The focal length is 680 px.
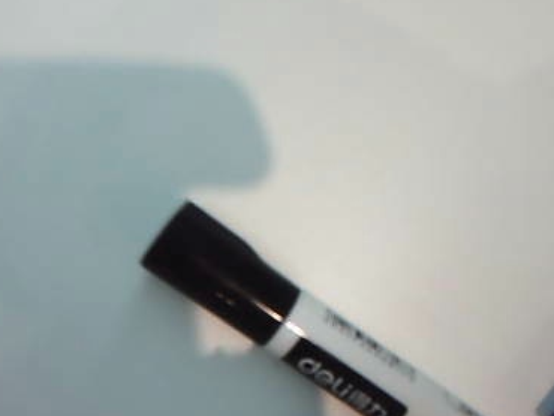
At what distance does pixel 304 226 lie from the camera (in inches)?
6.05

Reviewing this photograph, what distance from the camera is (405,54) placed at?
0.156 meters

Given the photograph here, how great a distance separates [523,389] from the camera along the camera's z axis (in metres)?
0.157

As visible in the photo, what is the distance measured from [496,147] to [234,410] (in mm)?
86

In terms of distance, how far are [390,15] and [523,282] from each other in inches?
2.78

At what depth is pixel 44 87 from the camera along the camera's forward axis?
15.0cm

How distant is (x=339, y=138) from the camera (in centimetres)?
15.5

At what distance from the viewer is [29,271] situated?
0.149 meters

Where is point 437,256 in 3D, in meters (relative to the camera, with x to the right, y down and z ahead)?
(0.038, 0.011, 0.156)

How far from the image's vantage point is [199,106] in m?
0.152

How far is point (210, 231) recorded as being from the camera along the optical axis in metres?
0.142

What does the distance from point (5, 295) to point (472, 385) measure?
10.4 cm

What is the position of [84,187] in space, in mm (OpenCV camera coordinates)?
(-41, -4, 150)

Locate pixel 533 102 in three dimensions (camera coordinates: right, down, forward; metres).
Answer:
(0.062, -0.026, 0.159)

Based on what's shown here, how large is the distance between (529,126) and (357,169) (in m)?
0.044

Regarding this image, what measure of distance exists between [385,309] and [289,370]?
0.026 m

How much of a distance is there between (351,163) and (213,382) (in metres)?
0.057

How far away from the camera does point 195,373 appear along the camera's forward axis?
15.1 cm
